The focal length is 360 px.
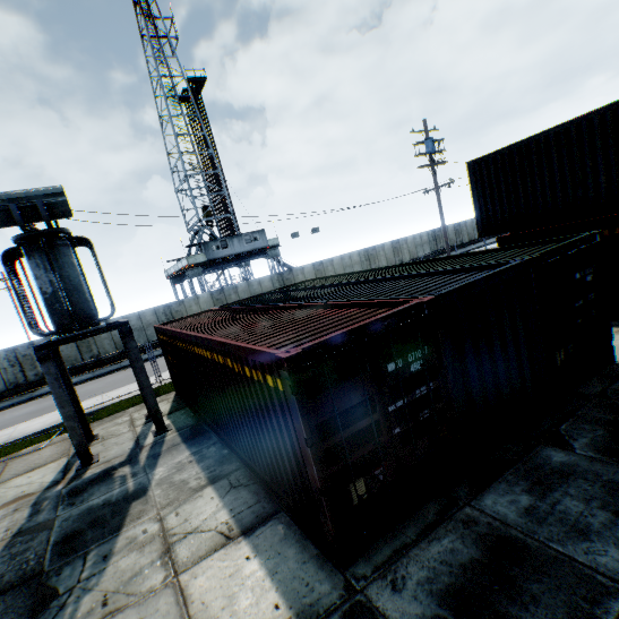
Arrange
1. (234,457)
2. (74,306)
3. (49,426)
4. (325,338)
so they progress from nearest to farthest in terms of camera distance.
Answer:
(325,338)
(234,457)
(74,306)
(49,426)

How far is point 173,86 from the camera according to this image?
42.3m

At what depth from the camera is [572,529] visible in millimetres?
4496

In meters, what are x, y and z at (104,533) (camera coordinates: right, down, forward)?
(-3.96, 4.33, 6.59)

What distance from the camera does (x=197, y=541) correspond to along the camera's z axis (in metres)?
5.79

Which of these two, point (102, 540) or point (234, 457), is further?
point (234, 457)

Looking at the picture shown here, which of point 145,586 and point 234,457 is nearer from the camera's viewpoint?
point 145,586

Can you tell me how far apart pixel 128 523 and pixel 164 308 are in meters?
25.1

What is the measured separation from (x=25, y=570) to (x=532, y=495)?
8585mm

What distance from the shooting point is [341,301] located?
7.65 m

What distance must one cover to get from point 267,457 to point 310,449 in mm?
2258

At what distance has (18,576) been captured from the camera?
5949 millimetres

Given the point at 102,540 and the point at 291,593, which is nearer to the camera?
the point at 291,593

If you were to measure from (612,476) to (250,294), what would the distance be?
30531 millimetres

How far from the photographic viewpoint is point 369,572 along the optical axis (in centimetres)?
451

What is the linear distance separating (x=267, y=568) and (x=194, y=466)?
4056mm

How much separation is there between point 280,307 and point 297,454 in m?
5.21

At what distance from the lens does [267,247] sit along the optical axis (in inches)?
1575

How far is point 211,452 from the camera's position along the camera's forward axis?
8.89 meters

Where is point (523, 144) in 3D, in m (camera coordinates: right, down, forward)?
(7.31, -5.63, 13.10)

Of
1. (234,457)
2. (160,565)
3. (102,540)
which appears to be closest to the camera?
(160,565)

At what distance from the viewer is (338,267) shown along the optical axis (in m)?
38.9

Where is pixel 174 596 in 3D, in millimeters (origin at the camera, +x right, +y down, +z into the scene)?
(-1896, 4043, 4794)
